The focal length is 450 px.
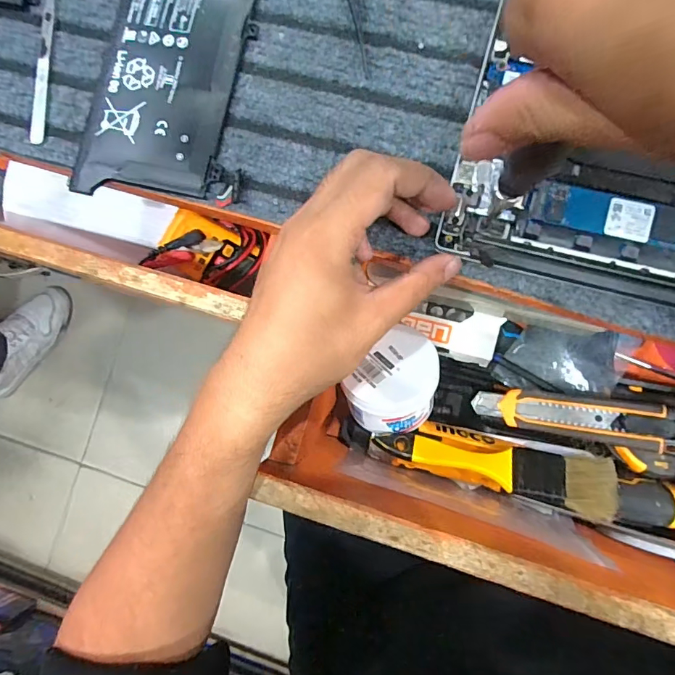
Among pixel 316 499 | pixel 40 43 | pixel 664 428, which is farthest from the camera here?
pixel 664 428

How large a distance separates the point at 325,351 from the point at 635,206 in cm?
18.3

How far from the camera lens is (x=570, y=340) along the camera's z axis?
39.6 cm

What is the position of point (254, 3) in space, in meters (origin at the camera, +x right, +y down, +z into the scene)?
(-0.053, -0.213, 0.290)

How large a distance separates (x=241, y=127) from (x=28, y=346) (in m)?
1.037

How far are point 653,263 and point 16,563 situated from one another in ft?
4.416

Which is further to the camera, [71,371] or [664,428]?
[71,371]

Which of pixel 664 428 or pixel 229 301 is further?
pixel 664 428

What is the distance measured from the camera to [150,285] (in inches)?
11.16

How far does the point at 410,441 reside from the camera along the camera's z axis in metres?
0.365

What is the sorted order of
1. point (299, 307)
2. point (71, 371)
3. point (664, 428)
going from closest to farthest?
point (299, 307) → point (664, 428) → point (71, 371)

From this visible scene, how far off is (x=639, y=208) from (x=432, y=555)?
22.1cm

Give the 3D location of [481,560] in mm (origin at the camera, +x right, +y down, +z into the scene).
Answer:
(82, 127, 257)

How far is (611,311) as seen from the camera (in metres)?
0.256

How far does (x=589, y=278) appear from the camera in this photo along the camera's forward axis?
9.95 inches

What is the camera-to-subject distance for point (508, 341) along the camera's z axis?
0.414 m

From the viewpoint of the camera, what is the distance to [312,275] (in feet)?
0.672

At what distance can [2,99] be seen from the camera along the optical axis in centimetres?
30.5

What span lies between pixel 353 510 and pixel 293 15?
311 mm

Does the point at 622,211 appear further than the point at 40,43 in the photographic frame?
No

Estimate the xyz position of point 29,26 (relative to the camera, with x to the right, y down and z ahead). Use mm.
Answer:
(-210, -211, 304)

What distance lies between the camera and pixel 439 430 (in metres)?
0.386

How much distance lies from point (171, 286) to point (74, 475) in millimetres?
1017
